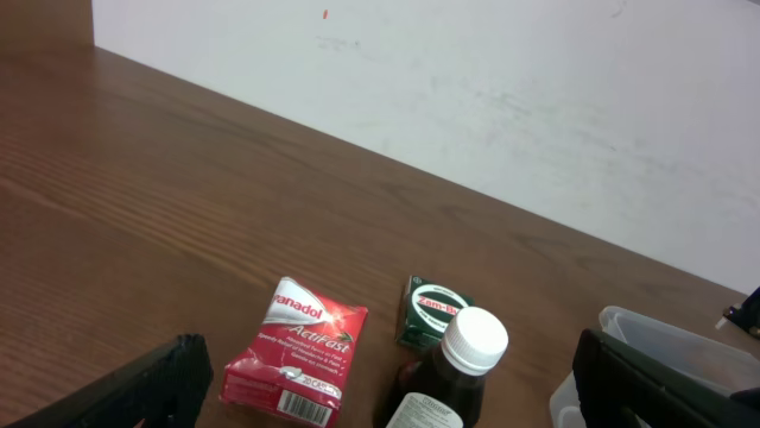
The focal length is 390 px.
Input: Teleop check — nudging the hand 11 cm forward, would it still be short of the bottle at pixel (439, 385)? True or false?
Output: false
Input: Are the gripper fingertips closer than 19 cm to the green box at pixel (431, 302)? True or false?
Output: false
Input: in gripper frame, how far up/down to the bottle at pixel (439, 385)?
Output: down 9.9 cm
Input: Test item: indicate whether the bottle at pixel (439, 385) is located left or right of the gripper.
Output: right
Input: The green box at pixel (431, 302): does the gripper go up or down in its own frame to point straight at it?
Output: down
